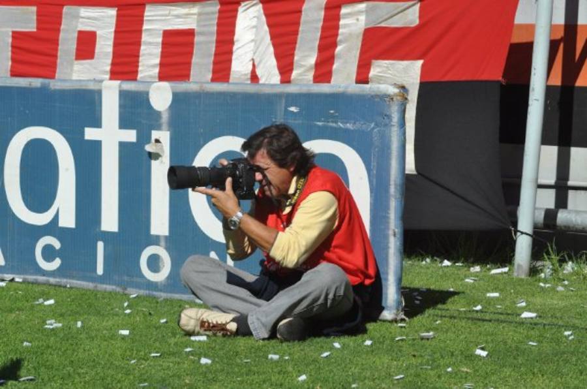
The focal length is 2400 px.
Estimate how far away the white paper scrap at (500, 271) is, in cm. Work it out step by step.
Edges: (489, 272), (508, 269)
Real size ~ 13.5 cm
Apparent size = sqrt((508 - 489)**2 + (272 - 269)**2) = 19 px
Distance from the camera = focal length * real size / apparent size = 2400 * 13.5 / 19 = 1705.3 cm
